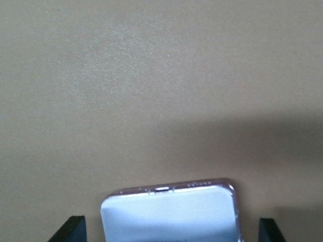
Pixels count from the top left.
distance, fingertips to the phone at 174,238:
0.7 centimeters
